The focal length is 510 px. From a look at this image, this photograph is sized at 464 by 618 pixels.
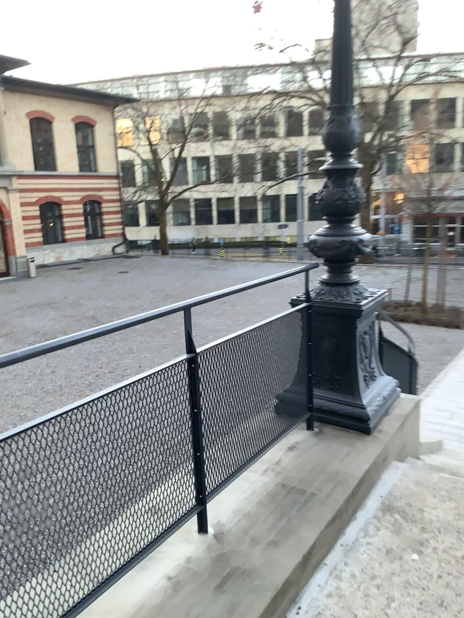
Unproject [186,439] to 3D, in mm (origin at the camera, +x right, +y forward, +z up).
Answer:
(-183, 2084, -561)

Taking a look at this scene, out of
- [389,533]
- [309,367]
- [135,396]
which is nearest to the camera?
[135,396]

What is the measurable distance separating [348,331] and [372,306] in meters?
0.37

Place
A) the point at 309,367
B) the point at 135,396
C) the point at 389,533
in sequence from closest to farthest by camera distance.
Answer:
the point at 135,396 < the point at 389,533 < the point at 309,367

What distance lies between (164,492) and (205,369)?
0.51m

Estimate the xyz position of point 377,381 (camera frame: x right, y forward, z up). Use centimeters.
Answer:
(96, 337, -52)

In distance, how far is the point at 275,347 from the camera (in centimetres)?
267

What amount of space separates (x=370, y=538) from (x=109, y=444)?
1.36m

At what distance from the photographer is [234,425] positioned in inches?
94.0

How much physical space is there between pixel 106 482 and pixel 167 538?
1.89ft

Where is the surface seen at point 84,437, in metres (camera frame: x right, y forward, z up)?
(-0.46, 1.62, -0.43)

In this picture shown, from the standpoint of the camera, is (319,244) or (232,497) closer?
(232,497)

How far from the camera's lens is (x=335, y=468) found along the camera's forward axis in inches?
104

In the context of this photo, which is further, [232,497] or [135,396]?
[232,497]

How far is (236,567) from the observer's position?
1987mm

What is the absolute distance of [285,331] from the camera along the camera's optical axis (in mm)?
2744

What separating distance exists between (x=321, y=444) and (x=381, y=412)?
0.52 meters

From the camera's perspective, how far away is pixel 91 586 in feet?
5.95

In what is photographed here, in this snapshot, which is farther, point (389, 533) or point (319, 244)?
point (319, 244)

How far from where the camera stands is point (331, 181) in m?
2.98

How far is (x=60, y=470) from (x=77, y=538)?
0.26m

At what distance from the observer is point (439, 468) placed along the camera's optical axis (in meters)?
2.94

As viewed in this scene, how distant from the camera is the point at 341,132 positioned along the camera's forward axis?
9.71 feet
